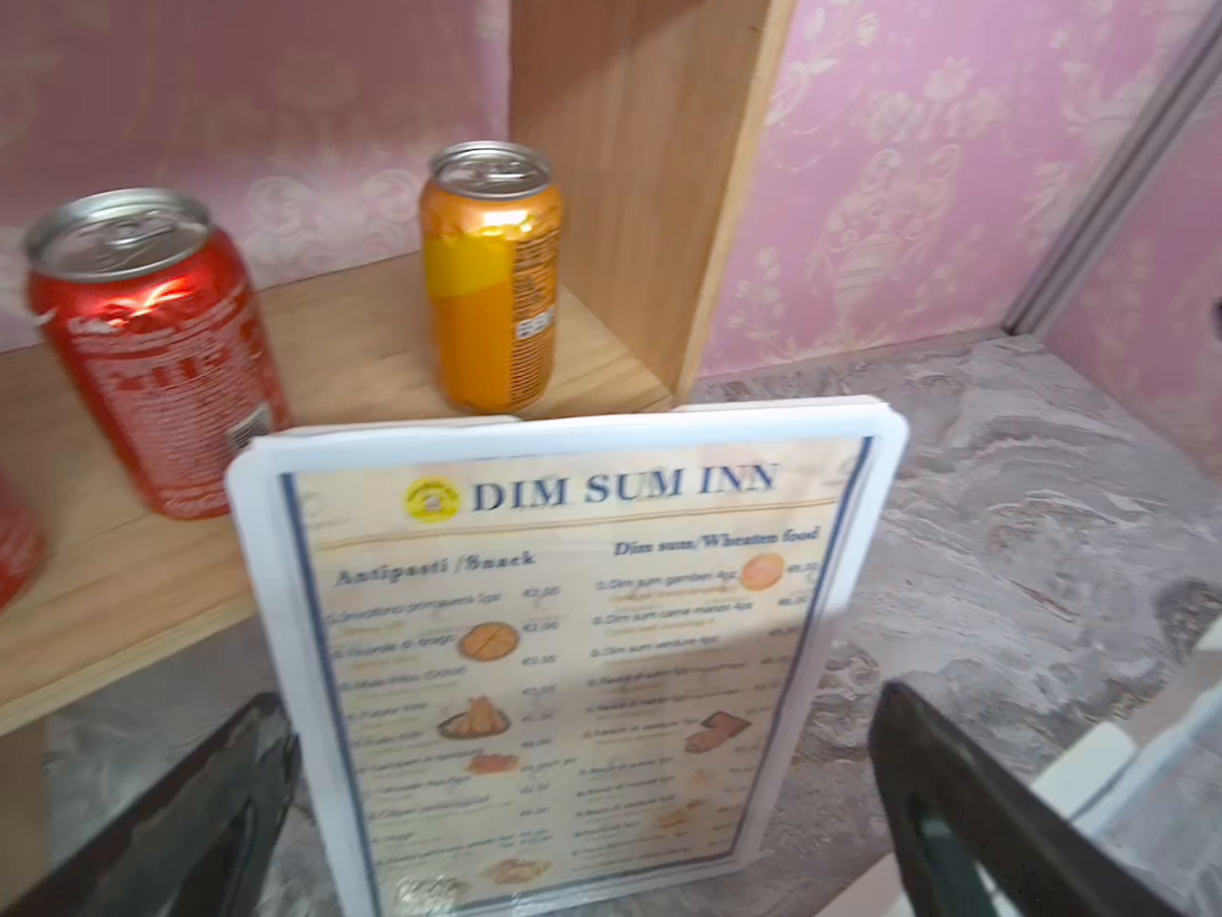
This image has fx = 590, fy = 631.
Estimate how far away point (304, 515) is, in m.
0.187
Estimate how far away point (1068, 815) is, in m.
0.137
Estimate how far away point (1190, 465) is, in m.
0.659
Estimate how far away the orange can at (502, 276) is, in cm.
26.1
